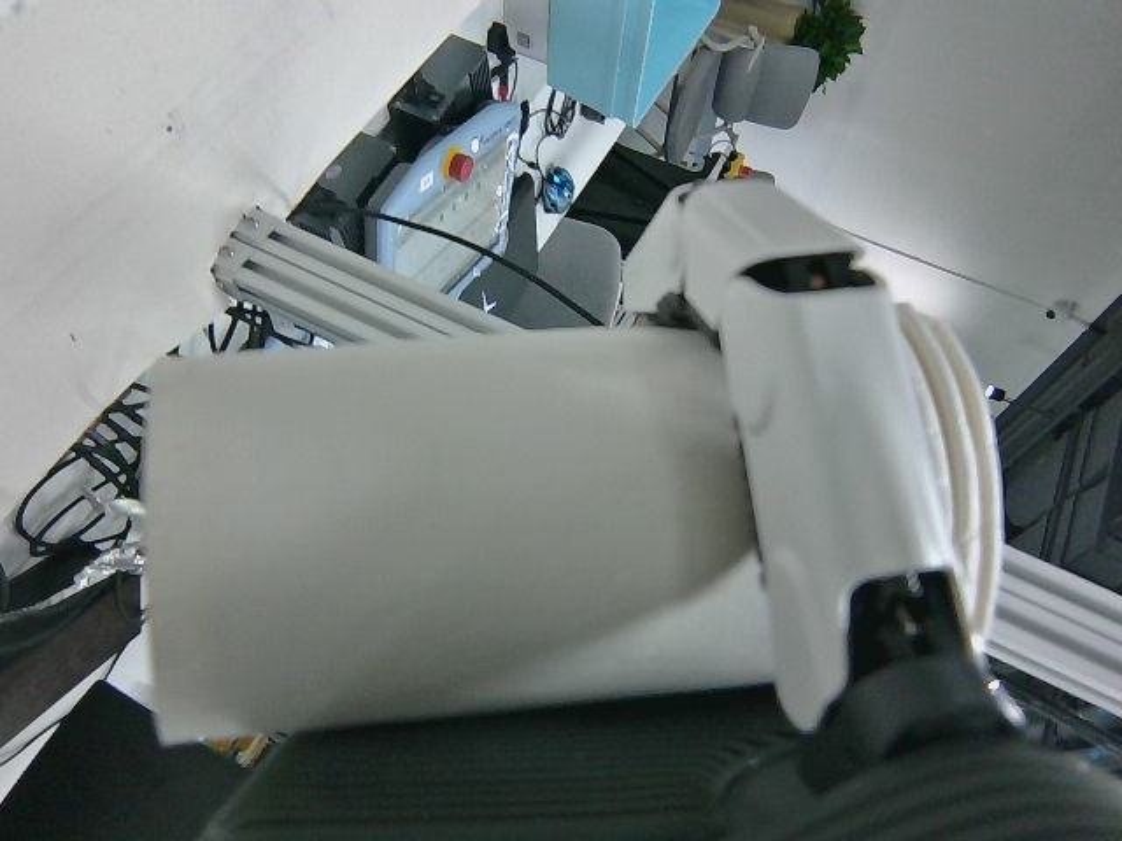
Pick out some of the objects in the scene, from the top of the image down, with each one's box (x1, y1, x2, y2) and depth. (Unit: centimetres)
light blue box: [547, 0, 721, 126], 101.5 cm
aluminum profile: [212, 208, 519, 343], 60.9 cm
aluminum profile: [987, 547, 1122, 717], 47.2 cm

